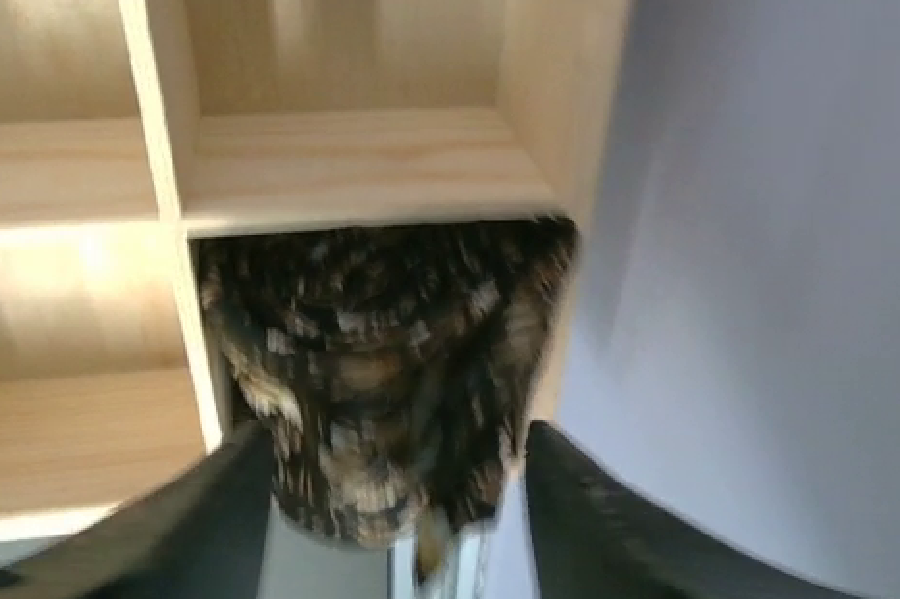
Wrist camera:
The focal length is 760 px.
Give the depth of the fabric at (386,347) relative to the camera. Give it in inches. Number only.
6
